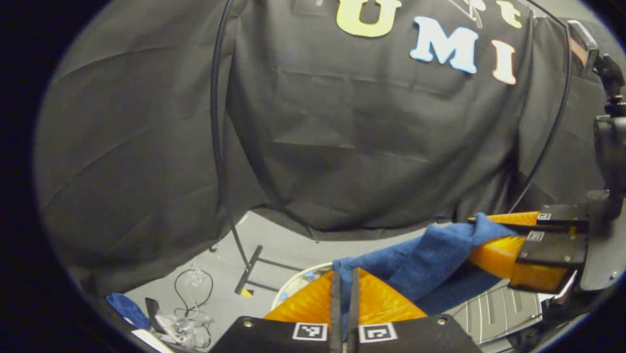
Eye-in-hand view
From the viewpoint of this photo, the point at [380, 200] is 113 centimetres away.
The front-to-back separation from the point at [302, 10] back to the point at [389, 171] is 35 centimetres.
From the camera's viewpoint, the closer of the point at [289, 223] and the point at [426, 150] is the point at [426, 150].
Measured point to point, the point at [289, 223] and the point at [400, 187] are 77 centimetres apart.
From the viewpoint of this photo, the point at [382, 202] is 114 centimetres away.
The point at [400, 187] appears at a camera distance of 104 centimetres.
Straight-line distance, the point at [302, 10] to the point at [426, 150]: 97 centimetres.
